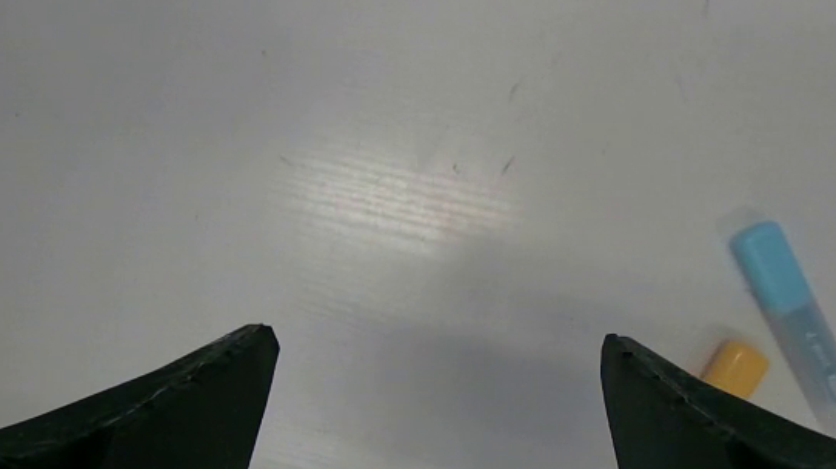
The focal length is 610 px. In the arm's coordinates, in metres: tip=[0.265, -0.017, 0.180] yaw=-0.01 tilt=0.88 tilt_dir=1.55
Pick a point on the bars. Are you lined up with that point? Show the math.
Bars: at (798, 325)
Going straight down, the gripper lands at: (446, 307)
Error right in the picture: about 0.177 m
Error up in the picture: about -0.006 m
Picture right, in the arm's axes = (cos(yaw), sin(yaw)) = (cos(-0.01), sin(-0.01)) = (1.000, -0.010)
Picture up, in the arm's axes = (-sin(yaw), cos(yaw)) = (0.010, 1.000)
Move = error right * picture right + error up * picture up = 0.177 * (1.000, -0.010) + (-0.006) * (0.010, 1.000) = (0.177, -0.008) m
New position = tip + move = (0.265, -0.017) + (0.177, -0.008) = (0.442, -0.025) m
Distance to move = sqrt(0.177^2 + (-0.008)^2) = 0.177 m
Lined up (within 0.02 m)? 0.177 >= 0.02, so no
